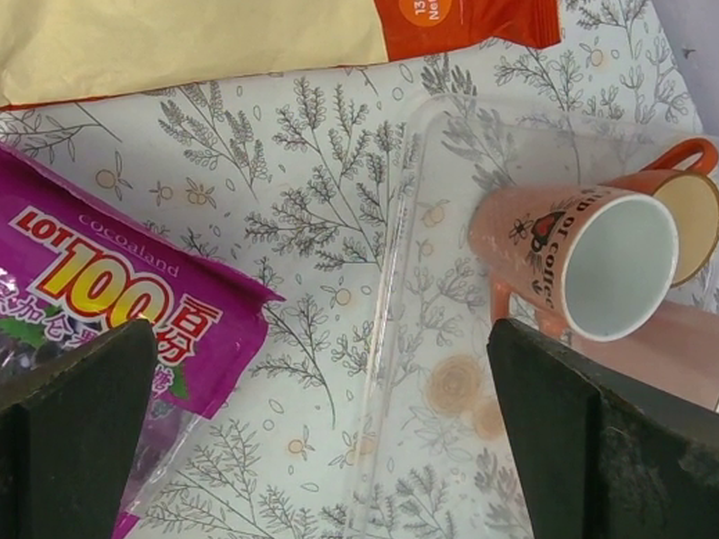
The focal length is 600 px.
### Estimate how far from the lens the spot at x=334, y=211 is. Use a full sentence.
The camera depth at the spot at x=334, y=211 is 312 mm.

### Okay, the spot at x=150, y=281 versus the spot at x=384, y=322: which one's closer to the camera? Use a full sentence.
Between the spot at x=150, y=281 and the spot at x=384, y=322, the one more in the foreground is the spot at x=150, y=281.

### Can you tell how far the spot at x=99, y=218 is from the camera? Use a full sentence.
The camera is separated from the spot at x=99, y=218 by 221 mm.

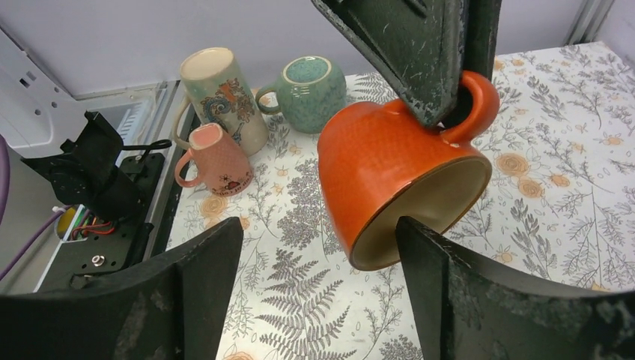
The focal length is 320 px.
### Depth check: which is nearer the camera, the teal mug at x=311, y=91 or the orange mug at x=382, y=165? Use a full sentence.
Looking at the teal mug at x=311, y=91 and the orange mug at x=382, y=165, what sits nearer the lens is the orange mug.

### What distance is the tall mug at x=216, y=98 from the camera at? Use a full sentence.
From the lens, the tall mug at x=216, y=98 is about 415 mm away.

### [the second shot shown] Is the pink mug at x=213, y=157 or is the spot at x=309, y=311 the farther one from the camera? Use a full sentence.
Comparing the pink mug at x=213, y=157 with the spot at x=309, y=311, the object at greater depth is the pink mug at x=213, y=157.

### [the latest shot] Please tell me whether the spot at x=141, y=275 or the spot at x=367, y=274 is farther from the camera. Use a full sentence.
Looking at the spot at x=141, y=275 and the spot at x=367, y=274, the one further back is the spot at x=367, y=274.

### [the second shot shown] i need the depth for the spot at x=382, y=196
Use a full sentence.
From where the picture was taken, the spot at x=382, y=196 is about 104 mm away.

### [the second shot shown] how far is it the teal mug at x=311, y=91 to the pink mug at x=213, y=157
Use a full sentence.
The 3D distance between the teal mug at x=311, y=91 and the pink mug at x=213, y=157 comes to 160 mm.

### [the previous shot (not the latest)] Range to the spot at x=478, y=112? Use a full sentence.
The distance between the lens and the spot at x=478, y=112 is 330 mm.

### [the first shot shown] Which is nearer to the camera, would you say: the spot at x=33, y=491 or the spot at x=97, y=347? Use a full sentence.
Weighing the spot at x=33, y=491 against the spot at x=97, y=347 for camera distance, the nearer is the spot at x=33, y=491.

